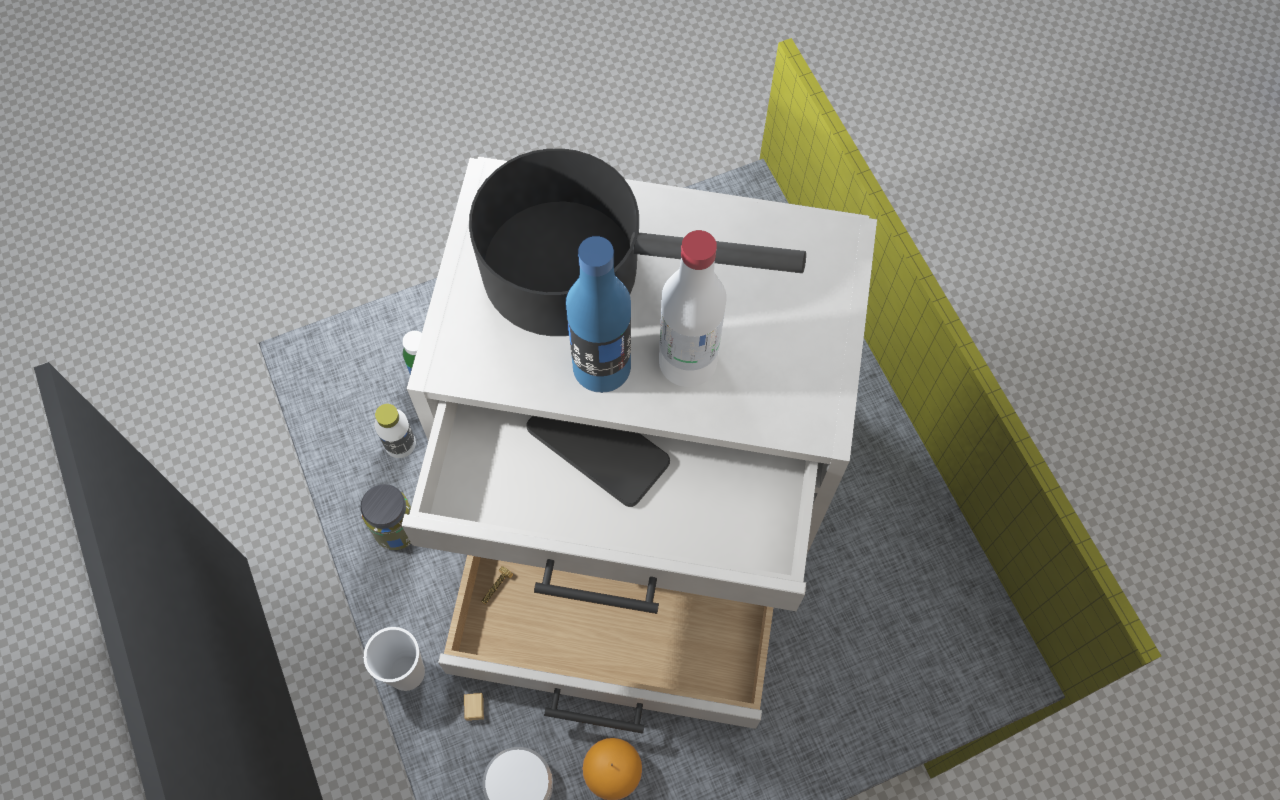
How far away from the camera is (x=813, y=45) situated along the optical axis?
3.018m

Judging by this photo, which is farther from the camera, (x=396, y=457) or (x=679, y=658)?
(x=396, y=457)

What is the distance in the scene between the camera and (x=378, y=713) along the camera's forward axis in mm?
2372

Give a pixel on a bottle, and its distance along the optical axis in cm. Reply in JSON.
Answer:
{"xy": [692, 314], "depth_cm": 112.5}

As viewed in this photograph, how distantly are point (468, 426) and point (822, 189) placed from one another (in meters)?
0.680

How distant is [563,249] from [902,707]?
74.6cm

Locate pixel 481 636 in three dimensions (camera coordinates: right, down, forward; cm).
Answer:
(-20.5, 30.6, 160.2)

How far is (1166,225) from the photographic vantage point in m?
2.819

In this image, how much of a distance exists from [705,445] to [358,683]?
132.9 centimetres

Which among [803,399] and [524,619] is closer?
[803,399]

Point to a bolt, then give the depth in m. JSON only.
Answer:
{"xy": [497, 583], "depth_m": 1.618}

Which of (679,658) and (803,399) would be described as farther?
(679,658)

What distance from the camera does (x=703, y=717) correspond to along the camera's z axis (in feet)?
5.084

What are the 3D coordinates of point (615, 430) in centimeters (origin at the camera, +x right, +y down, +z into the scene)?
(-2.6, 3.3, 132.5)

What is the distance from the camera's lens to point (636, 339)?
128.2 centimetres

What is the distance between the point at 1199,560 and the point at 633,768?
152.4cm

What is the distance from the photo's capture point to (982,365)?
149.8 centimetres

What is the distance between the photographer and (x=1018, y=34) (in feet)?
9.957

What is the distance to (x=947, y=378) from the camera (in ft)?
5.165
